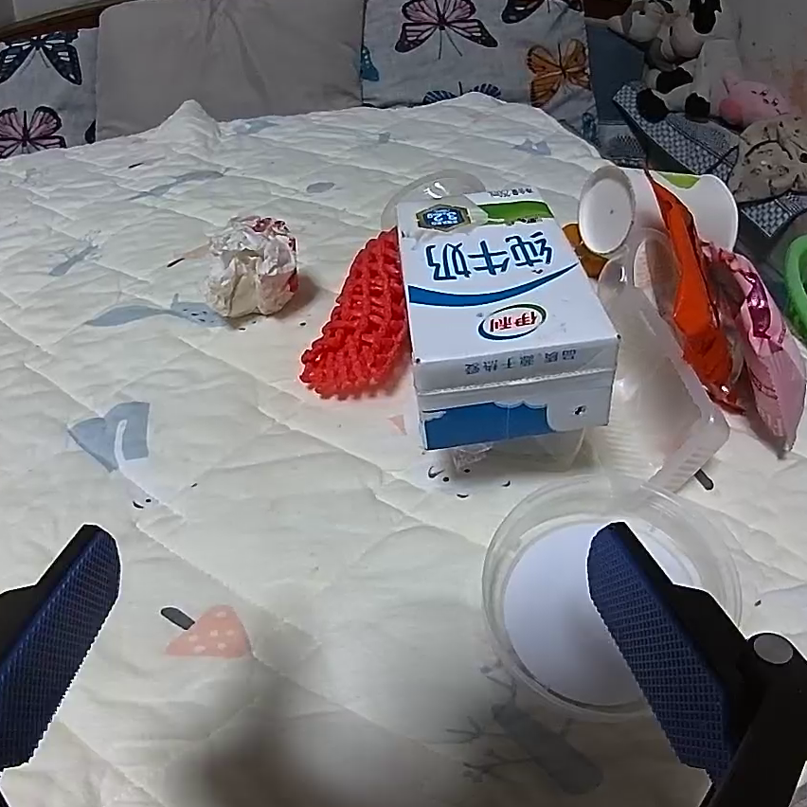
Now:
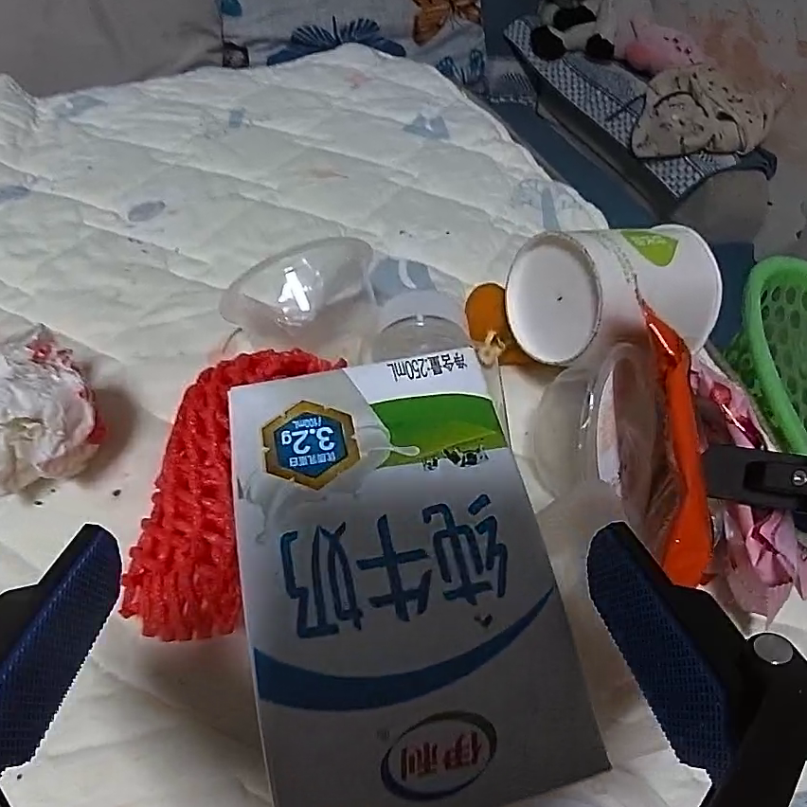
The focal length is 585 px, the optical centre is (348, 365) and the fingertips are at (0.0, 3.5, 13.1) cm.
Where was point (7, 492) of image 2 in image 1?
[225, 311]
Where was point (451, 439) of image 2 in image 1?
[521, 214]
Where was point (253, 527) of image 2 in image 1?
[410, 245]
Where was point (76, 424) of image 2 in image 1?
[285, 262]
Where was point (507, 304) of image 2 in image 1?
[580, 227]
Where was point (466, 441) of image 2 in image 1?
[530, 215]
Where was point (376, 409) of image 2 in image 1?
[481, 207]
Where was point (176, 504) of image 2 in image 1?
[352, 302]
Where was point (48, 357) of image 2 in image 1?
[267, 227]
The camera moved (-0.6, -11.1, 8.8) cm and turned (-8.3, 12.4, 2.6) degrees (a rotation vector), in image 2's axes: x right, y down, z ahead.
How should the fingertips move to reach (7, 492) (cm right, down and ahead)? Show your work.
In image 1: (225, 311)
Lens distortion: too large to triangulate
Depth ~ 18.0 cm
Right of the camera ~ -12.2 cm
Down from the camera ~ 4.5 cm
Offset = (right, down, depth) - fingertips = (-12.2, 4.5, 18.0) - (0.0, 3.5, 13.1) = (-12.2, 1.0, 4.9) cm
Between the fingers? no
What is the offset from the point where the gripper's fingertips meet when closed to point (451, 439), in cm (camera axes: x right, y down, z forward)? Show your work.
In image 1: (521, 214)
Lens distortion: small
Without the rotation = (521, 214) rotated by (8.3, -12.4, -2.6) degrees = (386, 122)
Parallax in y = 122 - 439 = -317 px
Pixels from centre = 122 - 365 = -243 px
Depth = (focal length * move down - pixels from centre * move ahead) / parallax = (585 * (-11.1) - (-243) * 8.8) / (-317) = (-6493.5 - (-2138.4)) / (-317) = -4355.1 / (-317) = 13.7 cm
Right of the camera = (x - centre x) * depth / focal length = (451 - 348) * 13.7 / 585 = 2.4 cm
Down from the camera = (y - centre y) * depth / focal length = (439 - 365) * 13.7 / 585 = 1.7 cm
Offset = (right, down, depth) - fingertips = (2.4, 1.7, 13.7) - (0.0, 3.5, 13.1) = (2.4, -1.8, 0.6) cm
Between the fingers? maybe
